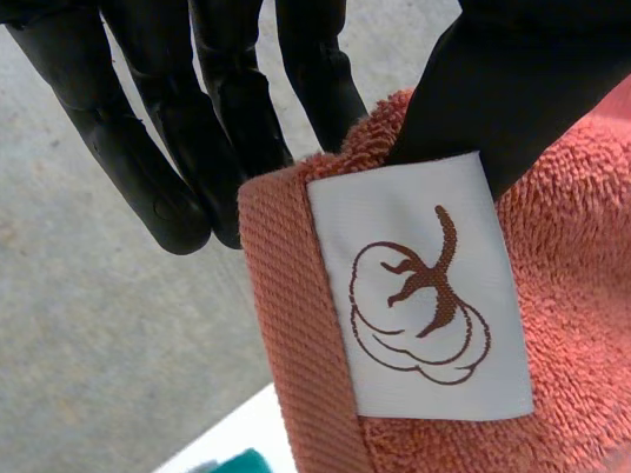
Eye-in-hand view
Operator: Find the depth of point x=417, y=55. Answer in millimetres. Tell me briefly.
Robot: The photo places point x=417, y=55 at a depth of 890 millimetres.
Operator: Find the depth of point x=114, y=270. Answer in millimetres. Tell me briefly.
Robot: The photo places point x=114, y=270 at a depth of 636 millimetres.
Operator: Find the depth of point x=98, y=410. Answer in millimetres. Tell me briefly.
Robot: The photo places point x=98, y=410 at a depth of 629 millimetres.
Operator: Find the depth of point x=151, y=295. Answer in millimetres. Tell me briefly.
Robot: The photo places point x=151, y=295 at a depth of 661 millimetres.
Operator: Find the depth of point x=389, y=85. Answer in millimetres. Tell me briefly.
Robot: The photo places point x=389, y=85 at a depth of 867 millimetres.
